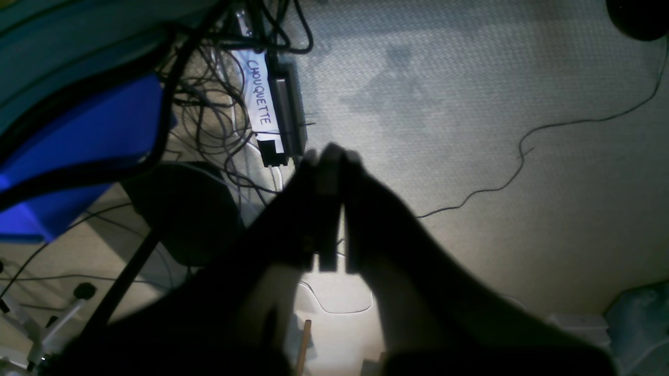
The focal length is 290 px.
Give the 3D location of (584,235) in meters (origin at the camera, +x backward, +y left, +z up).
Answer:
(-0.891, -0.786, -0.149)

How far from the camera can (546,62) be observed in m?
0.588

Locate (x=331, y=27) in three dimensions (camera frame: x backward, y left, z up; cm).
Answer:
(-55.1, 0.7, 31.1)

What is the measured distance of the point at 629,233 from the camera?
2.911 feet

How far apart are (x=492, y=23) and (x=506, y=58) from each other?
79mm

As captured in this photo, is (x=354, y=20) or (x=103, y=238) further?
(x=103, y=238)

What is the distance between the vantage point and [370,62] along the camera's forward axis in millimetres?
588

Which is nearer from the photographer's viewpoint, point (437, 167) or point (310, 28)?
point (310, 28)

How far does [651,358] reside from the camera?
3.059ft

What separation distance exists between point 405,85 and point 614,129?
20.73 inches

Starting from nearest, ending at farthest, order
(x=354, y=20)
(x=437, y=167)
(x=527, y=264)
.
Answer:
(x=354, y=20) → (x=437, y=167) → (x=527, y=264)

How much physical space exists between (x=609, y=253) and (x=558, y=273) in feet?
0.533

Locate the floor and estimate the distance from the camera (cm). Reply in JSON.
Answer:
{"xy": [470, 104], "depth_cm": 64.2}

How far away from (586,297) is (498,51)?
1075 millimetres

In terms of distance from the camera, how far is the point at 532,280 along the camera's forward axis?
102.3 cm

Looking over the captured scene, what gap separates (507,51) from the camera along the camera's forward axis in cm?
57.6

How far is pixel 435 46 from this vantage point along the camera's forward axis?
57.3 centimetres

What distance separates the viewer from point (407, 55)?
1.906 ft
